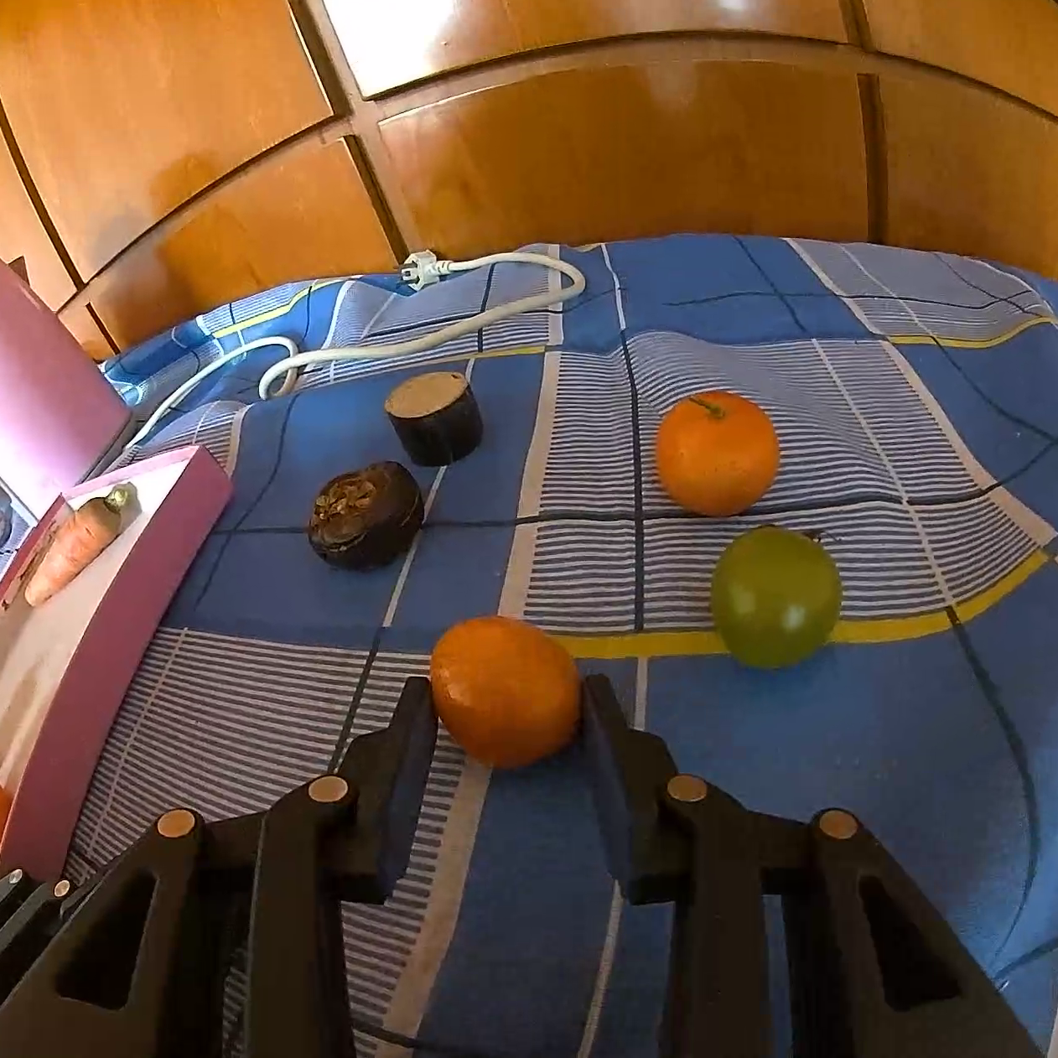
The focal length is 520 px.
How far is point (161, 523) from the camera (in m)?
0.186
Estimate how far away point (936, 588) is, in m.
0.112
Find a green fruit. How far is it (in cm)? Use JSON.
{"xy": [776, 583], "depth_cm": 10.6}
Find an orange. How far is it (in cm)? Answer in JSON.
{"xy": [506, 685], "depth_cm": 10.6}
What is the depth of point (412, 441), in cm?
20.0
